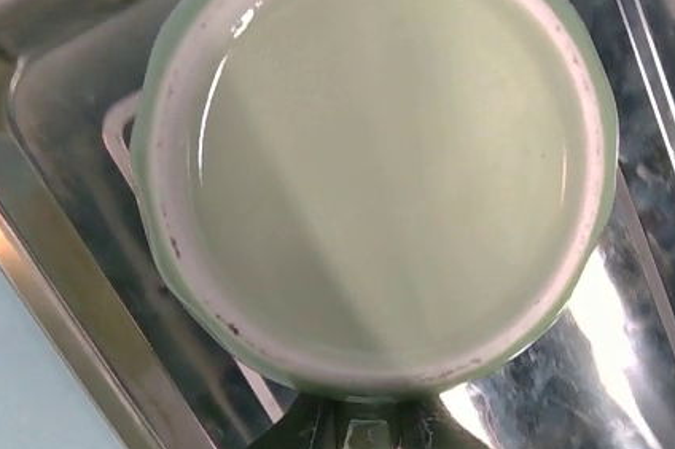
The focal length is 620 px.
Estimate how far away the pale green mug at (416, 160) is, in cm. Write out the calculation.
Physical size ≈ 7.6 cm
Endpoints: (134, 160), (613, 160)
Apparent size = 613 − 134 = 479 px
Depth = focal length × physical size / apparent size = 620 × 7.6 / 479 = 9.8 cm
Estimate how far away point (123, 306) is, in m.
0.189
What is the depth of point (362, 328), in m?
0.103
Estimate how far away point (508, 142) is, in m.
0.098
